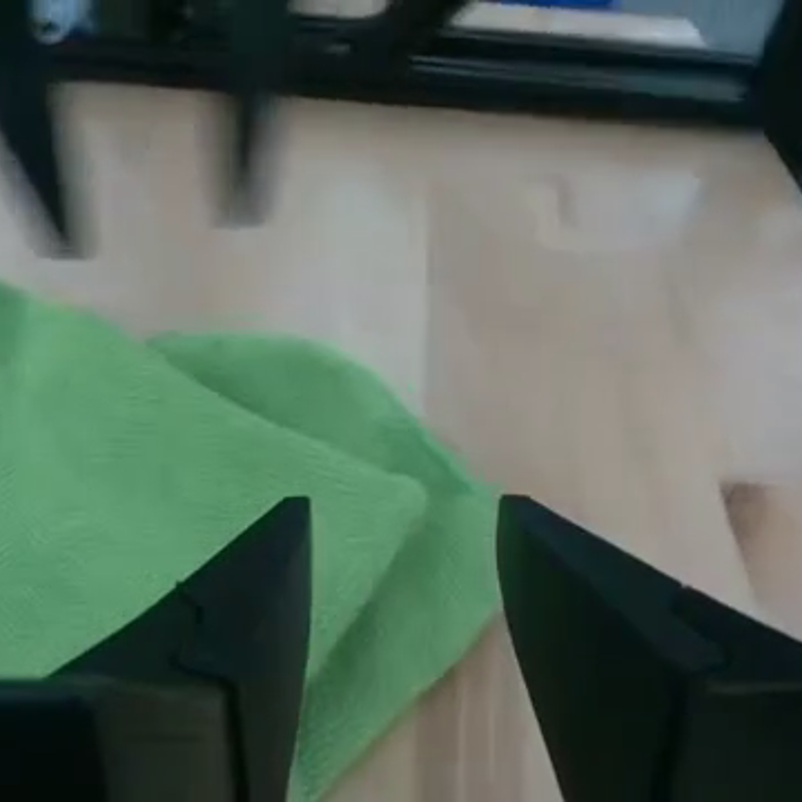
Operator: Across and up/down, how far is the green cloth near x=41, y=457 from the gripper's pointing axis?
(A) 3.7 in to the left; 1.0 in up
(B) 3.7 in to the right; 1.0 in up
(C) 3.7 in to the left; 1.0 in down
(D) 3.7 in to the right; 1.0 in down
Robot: C
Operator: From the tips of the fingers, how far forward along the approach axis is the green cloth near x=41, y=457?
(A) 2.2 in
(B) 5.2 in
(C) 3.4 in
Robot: C
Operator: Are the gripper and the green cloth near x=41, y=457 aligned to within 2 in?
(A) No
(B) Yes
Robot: A
